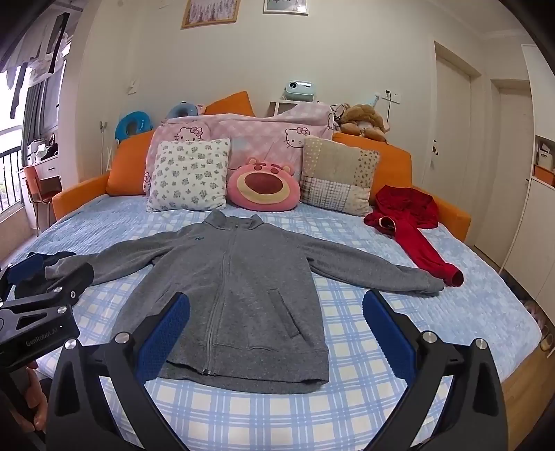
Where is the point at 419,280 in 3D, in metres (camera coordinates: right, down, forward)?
(0.371, 0.130, 0.464)

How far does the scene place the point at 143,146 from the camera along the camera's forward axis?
41.15 inches

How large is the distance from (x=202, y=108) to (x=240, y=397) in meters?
1.489

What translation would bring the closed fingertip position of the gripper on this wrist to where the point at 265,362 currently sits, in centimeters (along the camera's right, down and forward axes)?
(-2.3, 17.0, 16.1)

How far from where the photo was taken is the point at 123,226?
0.725 meters

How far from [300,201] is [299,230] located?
1.287ft

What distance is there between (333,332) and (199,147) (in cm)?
99.2

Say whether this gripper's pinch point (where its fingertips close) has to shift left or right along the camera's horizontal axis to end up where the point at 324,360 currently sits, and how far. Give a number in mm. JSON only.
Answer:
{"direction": "right", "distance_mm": 70}

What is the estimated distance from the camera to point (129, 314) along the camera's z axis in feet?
1.134

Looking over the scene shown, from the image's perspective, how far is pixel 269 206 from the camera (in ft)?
3.159

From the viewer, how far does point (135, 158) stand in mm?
1038

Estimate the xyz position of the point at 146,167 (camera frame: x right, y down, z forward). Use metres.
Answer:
(-0.769, -0.369, 1.025)

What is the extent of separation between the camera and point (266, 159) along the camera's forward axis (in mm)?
1098

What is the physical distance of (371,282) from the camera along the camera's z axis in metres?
0.497

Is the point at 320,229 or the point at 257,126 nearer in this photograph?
the point at 320,229

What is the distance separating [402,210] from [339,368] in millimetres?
985

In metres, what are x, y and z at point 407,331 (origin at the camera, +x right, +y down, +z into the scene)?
(0.053, 0.041, 0.069)

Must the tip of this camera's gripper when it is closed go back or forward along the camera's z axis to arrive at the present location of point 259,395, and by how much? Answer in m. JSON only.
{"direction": "forward", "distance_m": 0.118}

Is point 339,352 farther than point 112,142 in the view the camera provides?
No

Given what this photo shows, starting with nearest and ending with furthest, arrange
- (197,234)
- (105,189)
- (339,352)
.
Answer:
(339,352)
(197,234)
(105,189)

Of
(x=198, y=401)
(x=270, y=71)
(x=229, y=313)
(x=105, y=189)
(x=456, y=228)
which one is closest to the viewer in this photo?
(x=198, y=401)

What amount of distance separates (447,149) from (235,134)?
1883mm

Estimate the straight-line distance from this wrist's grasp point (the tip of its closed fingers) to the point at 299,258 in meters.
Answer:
0.431

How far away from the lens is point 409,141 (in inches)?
53.26

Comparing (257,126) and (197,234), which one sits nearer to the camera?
(197,234)

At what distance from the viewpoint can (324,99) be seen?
1.247m

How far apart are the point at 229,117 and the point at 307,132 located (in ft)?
1.506
